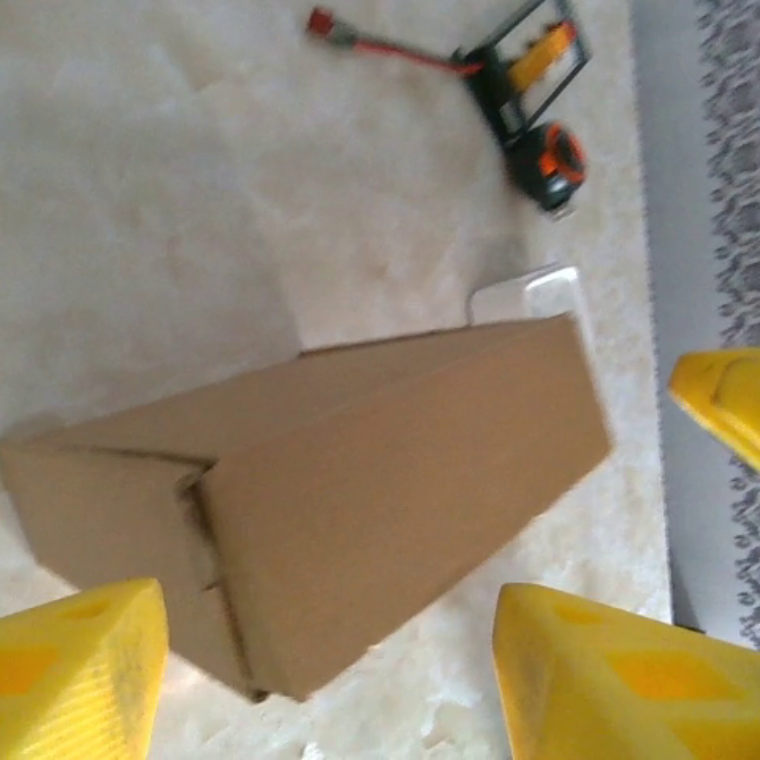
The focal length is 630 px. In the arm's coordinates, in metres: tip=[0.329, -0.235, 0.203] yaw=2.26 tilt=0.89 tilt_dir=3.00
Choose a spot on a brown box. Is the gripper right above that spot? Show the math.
Brown box: pixel (306, 499)
Going straight down, the gripper lands at: (174, 566)
Error right in the picture ≈ 0.021 m
Error up in the picture ≈ 0.013 m
Picture right, in the arm's axes = (cos(yaw), sin(yaw)) = (cos(2.26), sin(2.26)) = (-0.636, 0.772)
Picture up, in the arm's axes = (-sin(yaw), cos(yaw)) = (-0.772, -0.636)
Move = error right × picture right + error up × picture up = 0.021 × (-0.636, 0.772) + 0.013 × (-0.772, -0.636) = (-0.023, 0.008) m
New position = tip + move = (0.329, -0.235) + (-0.023, 0.008) = (0.306, -0.227) m
Length of the move = √((-0.023)² + 0.008²) = 0.024 m
Lined up (within 0.02 m)? 0.024 ≥ 0.02, so no
